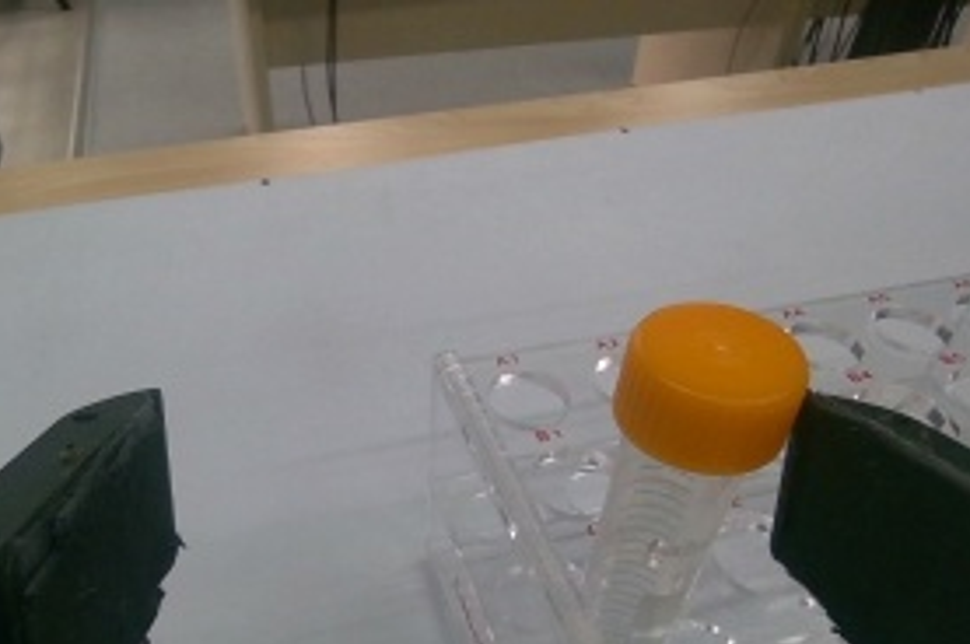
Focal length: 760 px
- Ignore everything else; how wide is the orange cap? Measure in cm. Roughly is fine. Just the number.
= 2
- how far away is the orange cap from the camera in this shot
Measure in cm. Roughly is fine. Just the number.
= 9
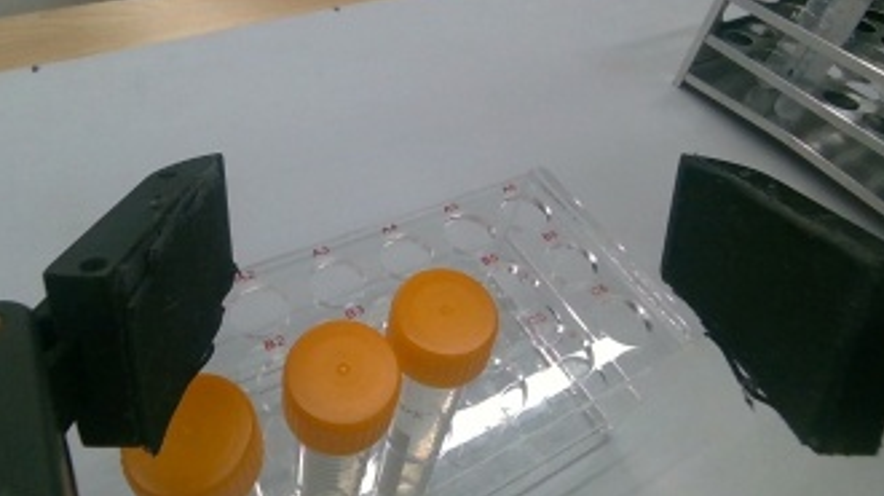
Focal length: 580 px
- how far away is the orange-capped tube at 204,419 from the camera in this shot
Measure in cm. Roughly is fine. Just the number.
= 8
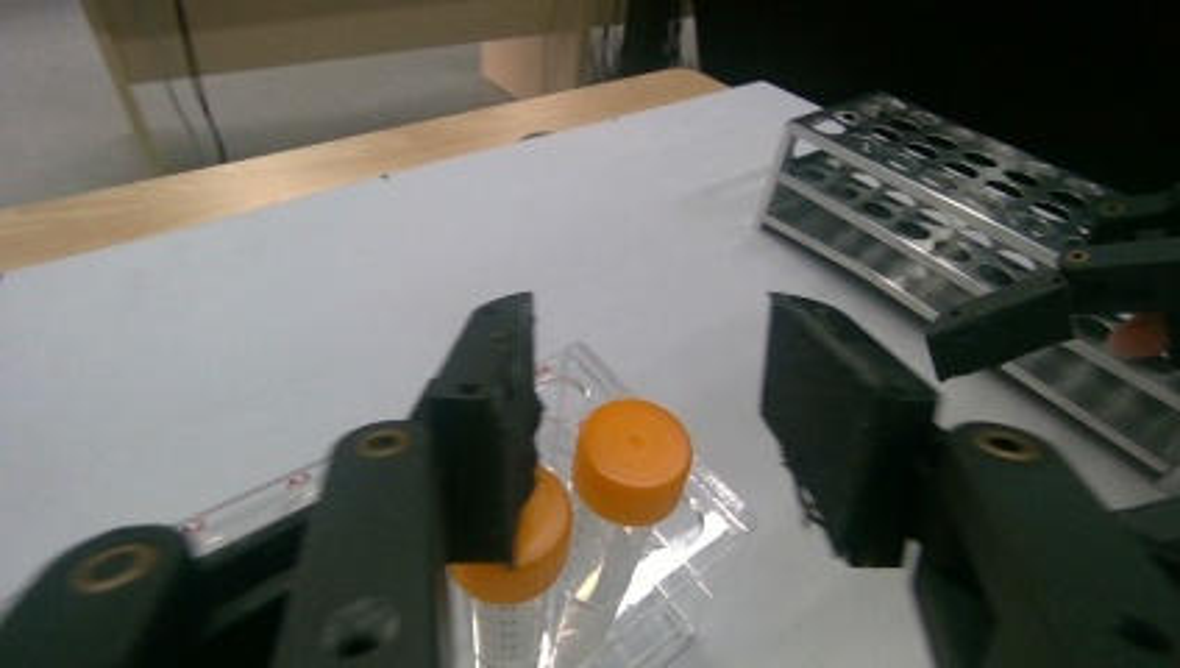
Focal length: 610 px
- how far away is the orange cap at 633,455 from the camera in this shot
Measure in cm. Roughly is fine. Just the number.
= 10
